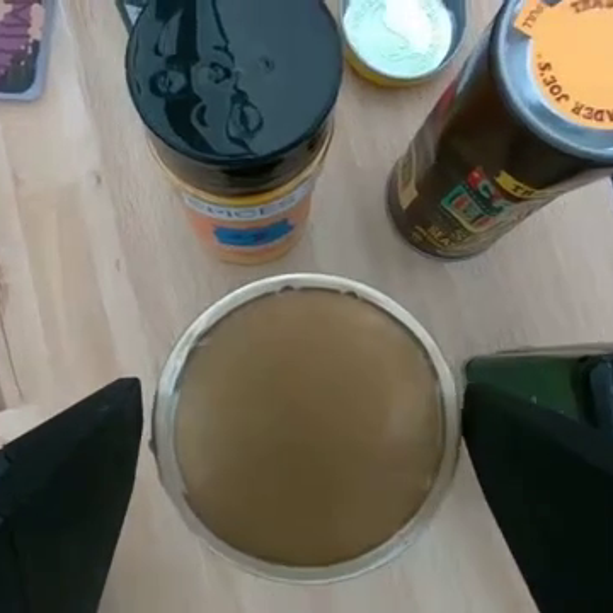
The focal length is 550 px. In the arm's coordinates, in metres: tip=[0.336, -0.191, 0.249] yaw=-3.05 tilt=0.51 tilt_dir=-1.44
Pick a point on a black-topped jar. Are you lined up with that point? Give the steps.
Black-topped jar: at (234, 60)
Spot straight below the gripper: (307, 405)
Offset right in the picture ~ -0.015 m
Offset up in the picture ~ 0.068 m
Picture right, in the arm's axes = (cos(yaw), sin(yaw)) = (cos(-3.05), sin(-3.05)) = (-0.996, -0.091)
Picture up, in the arm's axes = (-sin(yaw), cos(yaw)) = (0.091, -0.996)
Move = offset right * picture right + offset up * picture up = -0.015 * (-0.996, -0.091) + 0.068 * (0.091, -0.996) = (0.021, -0.066) m
Target = tip + move = (0.336, -0.191) + (0.021, -0.066) = (0.357, -0.257) m
Distance to move = sqrt(0.021**2 + (-0.066)**2) = 0.069 m
Lined up (within 0.02 m)? 0.069 >= 0.02, so no
